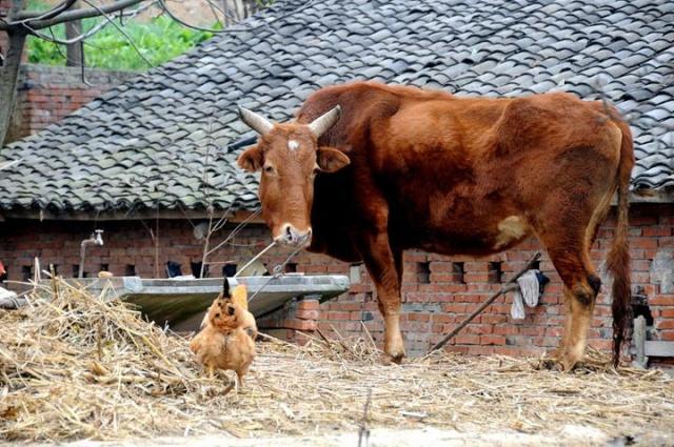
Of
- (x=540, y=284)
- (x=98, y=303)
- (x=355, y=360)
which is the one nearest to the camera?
(x=98, y=303)

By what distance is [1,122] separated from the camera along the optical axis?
14820 mm

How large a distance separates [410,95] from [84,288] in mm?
2793

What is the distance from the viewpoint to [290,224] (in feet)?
29.4

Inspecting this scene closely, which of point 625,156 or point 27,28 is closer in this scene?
point 625,156

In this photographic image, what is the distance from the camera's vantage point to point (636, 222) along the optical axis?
40.9ft

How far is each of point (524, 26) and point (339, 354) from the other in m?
7.44

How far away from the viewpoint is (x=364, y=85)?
9.75 meters

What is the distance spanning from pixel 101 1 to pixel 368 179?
845 inches

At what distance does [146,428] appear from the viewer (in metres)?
6.56

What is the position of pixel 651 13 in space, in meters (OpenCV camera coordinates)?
(3.27, -2.19, 15.05)

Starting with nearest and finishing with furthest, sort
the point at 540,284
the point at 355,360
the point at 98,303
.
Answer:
the point at 98,303, the point at 355,360, the point at 540,284

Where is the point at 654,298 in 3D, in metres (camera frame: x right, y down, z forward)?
(2.70, 0.64, 12.33)

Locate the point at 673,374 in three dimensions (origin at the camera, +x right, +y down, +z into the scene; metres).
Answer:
(2.81, 1.27, 12.09)

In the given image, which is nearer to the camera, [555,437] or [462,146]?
[555,437]

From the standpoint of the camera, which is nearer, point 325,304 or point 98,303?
point 98,303

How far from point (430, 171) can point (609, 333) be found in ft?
12.6

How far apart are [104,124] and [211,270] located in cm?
309

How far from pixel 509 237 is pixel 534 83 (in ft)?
17.2

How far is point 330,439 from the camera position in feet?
21.4

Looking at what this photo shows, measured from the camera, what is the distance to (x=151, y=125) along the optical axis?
55.8ft

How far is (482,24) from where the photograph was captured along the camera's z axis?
53.7ft

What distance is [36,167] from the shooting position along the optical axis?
16.8 meters
